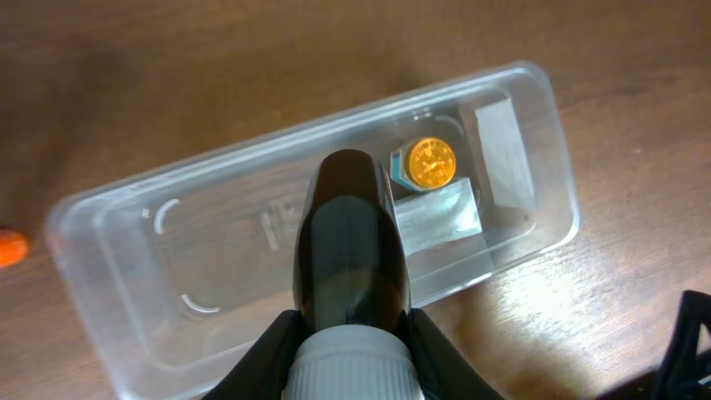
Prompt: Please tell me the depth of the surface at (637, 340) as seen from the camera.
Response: About 40.1 centimeters from the camera.

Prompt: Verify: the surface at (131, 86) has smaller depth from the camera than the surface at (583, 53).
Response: Yep.

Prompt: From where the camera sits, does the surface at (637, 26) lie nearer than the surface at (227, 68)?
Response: Nope.

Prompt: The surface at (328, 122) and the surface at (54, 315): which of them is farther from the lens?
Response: the surface at (54, 315)

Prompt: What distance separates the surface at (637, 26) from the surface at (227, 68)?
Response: Just about 41.5 centimeters.

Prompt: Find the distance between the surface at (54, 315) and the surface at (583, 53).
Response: Best guess: 53.7 centimeters.

